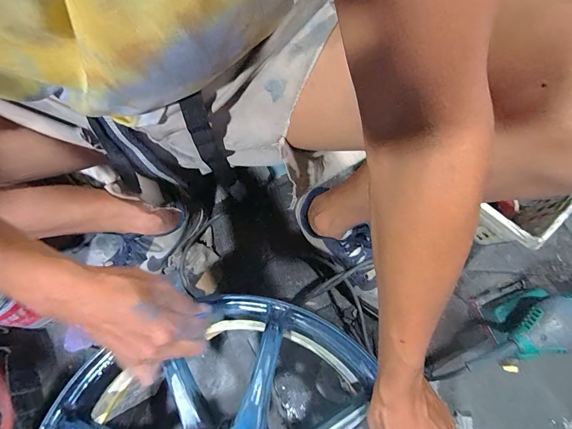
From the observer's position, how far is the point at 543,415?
0.494 metres

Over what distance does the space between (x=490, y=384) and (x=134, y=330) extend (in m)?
0.536

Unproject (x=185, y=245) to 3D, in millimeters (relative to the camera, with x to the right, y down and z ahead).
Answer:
(-187, 58, 611)

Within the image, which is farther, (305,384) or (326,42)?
(305,384)

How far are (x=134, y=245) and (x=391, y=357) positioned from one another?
0.432m

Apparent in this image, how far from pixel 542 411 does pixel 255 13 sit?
0.667 metres

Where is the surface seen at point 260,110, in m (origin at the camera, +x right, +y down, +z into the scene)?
(-0.028, -0.114, 0.358)

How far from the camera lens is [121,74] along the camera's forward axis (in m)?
0.238

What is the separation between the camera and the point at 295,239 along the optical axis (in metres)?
0.624

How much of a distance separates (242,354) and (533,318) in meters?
0.440

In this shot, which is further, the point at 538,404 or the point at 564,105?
the point at 538,404

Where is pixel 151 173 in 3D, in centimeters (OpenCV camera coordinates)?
(-17.7, -5.4, 43.5)

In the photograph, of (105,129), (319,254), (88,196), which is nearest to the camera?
(105,129)

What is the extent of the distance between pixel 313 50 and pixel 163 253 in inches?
16.46

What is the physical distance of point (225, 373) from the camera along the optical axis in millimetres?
547

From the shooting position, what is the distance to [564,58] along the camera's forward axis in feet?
0.521

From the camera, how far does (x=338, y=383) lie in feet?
1.683

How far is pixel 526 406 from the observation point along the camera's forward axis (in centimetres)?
50.0

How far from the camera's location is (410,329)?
24.2 cm

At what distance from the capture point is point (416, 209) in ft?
0.615

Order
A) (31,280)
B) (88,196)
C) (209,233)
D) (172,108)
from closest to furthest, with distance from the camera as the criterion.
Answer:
1. (31,280)
2. (172,108)
3. (88,196)
4. (209,233)

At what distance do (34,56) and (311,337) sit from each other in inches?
14.91

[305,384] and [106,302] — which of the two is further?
[305,384]
